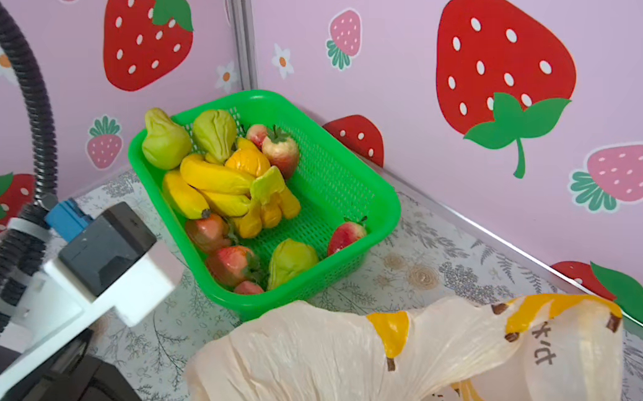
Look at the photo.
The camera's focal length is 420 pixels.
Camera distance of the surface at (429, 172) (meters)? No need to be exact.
It's roughly 0.68 meters from the lens.
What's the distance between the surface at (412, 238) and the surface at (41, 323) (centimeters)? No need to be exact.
That's roughly 51 centimeters.
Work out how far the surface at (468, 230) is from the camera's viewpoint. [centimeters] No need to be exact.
About 63 centimeters from the camera.
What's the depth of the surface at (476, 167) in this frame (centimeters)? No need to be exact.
62 centimeters, roughly.
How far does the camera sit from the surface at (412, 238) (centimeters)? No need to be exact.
About 61 centimeters.
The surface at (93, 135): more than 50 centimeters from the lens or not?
Yes
